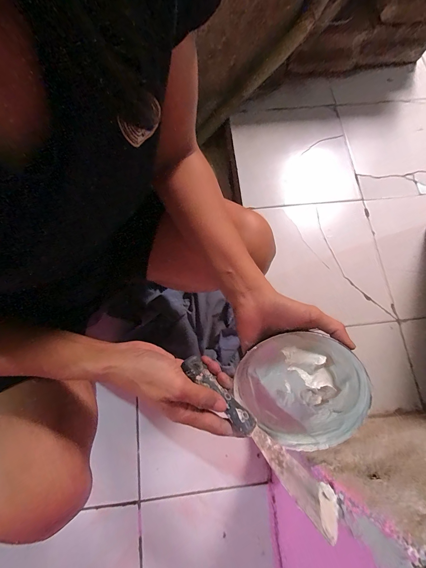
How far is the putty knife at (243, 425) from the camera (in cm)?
27.6
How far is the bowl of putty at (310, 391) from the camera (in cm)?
33.2
